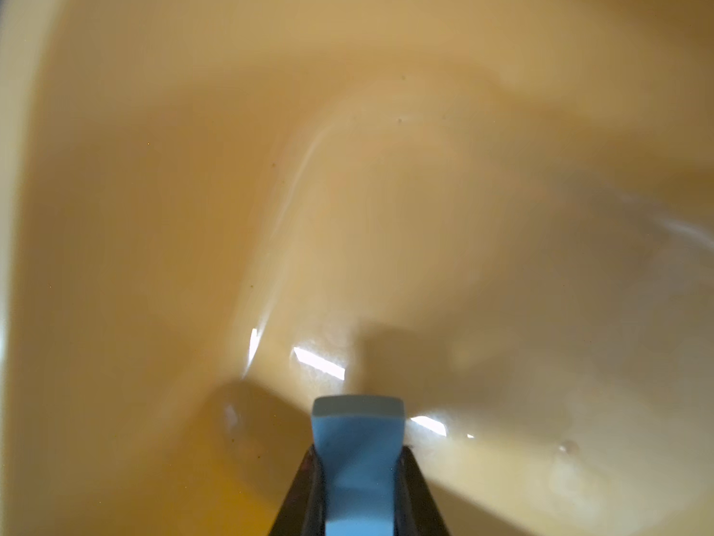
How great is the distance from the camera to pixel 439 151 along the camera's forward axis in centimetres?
8.2

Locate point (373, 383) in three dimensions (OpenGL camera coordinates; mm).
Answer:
(5, -35, -102)

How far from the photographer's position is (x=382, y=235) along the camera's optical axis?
9.0cm

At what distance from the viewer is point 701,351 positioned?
8.1 centimetres

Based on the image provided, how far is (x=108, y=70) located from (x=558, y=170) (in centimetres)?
8.9

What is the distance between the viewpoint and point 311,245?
95 mm

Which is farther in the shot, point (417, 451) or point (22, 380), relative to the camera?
point (417, 451)

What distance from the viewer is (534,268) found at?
84 millimetres

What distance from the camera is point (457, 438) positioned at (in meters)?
0.101

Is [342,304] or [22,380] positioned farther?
[342,304]

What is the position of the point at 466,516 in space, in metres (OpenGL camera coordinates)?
(0.037, -0.079, -0.106)

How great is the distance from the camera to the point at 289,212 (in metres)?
0.093

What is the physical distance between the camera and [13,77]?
0.041 meters

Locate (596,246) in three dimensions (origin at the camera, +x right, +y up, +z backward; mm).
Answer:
(60, 5, -80)

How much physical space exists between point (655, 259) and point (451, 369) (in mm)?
57

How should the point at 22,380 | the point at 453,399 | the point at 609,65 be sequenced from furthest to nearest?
the point at 453,399
the point at 609,65
the point at 22,380

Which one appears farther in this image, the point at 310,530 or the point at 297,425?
the point at 297,425

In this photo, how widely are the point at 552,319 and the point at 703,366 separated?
40mm

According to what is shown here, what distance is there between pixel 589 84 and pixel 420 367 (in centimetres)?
7.9

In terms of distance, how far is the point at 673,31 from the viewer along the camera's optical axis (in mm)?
70

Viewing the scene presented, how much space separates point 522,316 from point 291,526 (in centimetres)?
7.3

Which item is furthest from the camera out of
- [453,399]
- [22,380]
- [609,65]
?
[453,399]
